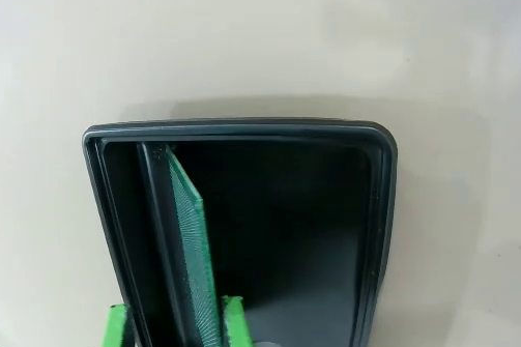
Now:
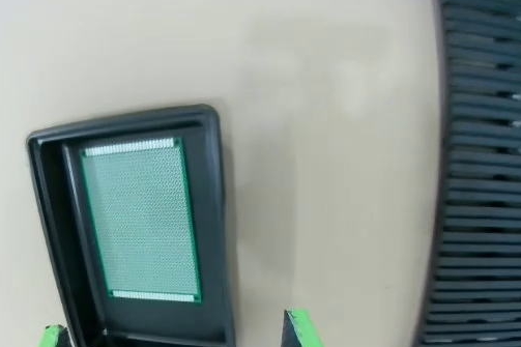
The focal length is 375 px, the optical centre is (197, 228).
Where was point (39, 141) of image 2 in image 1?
[103, 140]
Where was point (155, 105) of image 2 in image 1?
[276, 97]
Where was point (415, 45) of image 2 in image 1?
out of view
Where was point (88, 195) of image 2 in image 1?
[173, 208]
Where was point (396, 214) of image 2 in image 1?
out of view
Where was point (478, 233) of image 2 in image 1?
out of view
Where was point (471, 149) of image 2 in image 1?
out of view
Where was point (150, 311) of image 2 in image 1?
out of view
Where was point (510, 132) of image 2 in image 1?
out of view
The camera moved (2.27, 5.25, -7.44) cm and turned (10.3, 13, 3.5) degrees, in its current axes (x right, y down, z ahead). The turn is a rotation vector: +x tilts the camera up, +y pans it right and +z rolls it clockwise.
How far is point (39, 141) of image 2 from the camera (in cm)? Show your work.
In image 1: (103, 140)
Lens distortion: too large to triangulate
Depth: about 23.8 cm
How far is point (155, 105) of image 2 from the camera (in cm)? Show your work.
In image 1: (276, 97)
Lens distortion: too large to triangulate
Depth: about 23.5 cm
